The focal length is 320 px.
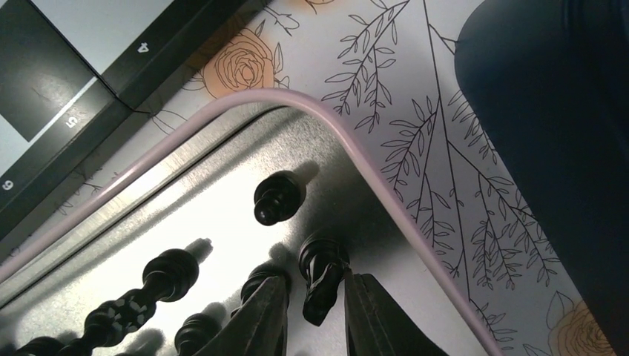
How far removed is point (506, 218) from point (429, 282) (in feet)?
0.121

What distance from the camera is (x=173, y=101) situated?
113 mm

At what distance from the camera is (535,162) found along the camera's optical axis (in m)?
0.093

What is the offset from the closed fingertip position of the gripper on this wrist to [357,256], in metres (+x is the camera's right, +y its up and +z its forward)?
(0.013, 0.006, 0.021)

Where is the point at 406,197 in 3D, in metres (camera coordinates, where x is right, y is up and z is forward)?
(0.033, -0.006, 0.116)

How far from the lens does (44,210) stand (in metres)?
0.122

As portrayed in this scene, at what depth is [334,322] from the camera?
12.2cm

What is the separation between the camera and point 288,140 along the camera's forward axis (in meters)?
0.110

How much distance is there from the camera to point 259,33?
0.355 feet

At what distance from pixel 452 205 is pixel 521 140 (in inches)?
1.27

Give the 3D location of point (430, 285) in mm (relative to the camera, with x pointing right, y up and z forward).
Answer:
(43, -39, 118)

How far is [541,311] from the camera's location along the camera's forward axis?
12.2 centimetres

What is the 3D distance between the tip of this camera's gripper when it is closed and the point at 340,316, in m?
0.032

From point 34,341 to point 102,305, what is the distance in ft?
0.110

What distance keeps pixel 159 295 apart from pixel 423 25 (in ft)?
0.409

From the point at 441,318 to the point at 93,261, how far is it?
13.5 centimetres

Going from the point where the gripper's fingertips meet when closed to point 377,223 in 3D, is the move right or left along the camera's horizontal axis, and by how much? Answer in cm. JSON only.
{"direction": "right", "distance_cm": 2.0}

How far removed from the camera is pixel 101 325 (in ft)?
0.376

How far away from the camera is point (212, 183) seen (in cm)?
11.4

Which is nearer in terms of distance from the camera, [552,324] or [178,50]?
[178,50]

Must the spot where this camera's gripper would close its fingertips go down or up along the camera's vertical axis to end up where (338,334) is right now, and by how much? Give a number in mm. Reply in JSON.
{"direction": "down", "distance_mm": 26}

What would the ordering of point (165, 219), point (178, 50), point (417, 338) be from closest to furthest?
point (417, 338)
point (178, 50)
point (165, 219)

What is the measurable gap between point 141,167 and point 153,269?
36 mm

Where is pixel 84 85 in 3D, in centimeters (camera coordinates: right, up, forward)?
(-7.2, 2.9, 9.7)

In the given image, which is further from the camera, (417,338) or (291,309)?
(291,309)

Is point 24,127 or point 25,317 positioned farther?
point 25,317

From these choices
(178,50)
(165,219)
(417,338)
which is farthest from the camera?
(165,219)
